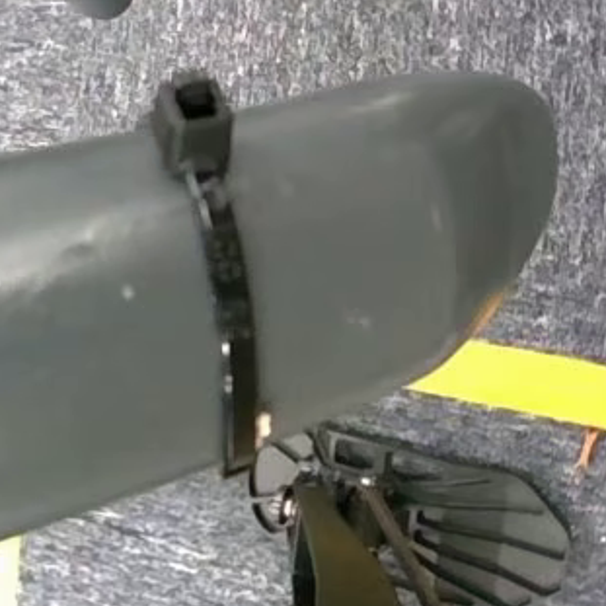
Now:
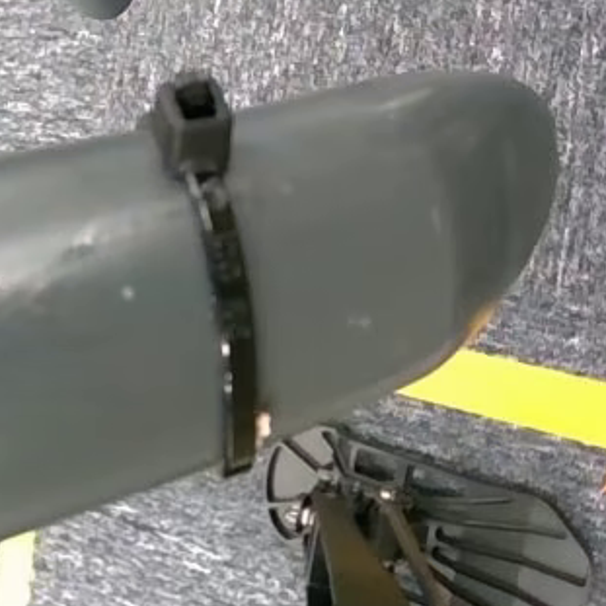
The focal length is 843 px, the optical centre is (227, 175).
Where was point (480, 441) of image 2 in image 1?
[456, 424]
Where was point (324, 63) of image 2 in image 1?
[287, 61]
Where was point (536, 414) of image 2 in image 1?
[509, 393]
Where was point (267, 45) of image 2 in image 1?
[231, 46]
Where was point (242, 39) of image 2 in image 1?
[206, 42]
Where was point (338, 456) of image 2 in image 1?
[317, 447]
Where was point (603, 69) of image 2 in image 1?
[557, 54]
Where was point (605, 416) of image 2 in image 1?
[575, 391]
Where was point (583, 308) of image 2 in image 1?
[549, 288]
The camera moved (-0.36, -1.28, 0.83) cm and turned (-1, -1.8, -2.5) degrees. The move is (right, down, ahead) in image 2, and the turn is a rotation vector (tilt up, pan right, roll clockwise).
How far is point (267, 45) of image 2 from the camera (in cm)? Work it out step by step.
Same point in image 1: (231, 46)
Lens distortion: small
Corrected for the turn = (231, 46) rotated by (1, 1.8, 2.5) degrees = (264, 32)
Disparity in y = 32 - 45 = -13 px
Pixels from centre = 32 - 175 = -143 px
Depth = (focal length * move down - pixels from centre * move ahead) / disparity = (843 * (-1.28) - (-143) * 0.83) / (-13) = (-1079.04 - (-118.69)) / (-13) = -960.35 / (-13) = 73.9 cm
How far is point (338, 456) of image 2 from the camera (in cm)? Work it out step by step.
Same point in image 1: (317, 447)
Lens distortion: small
Corrected for the turn = (317, 447) rotated by (1, 1.8, 2.5) degrees = (332, 436)
Disparity in y = 436 - 456 = -20 px
Pixels from centre = 436 - 175 = 261 px
Depth = (focal length * move down - pixels from centre * move ahead) / disparity = (843 * (-1.28) - 261 * 0.83) / (-20) = (-1079.04 - 216.63) / (-20) = -1295.67 / (-20) = 64.8 cm
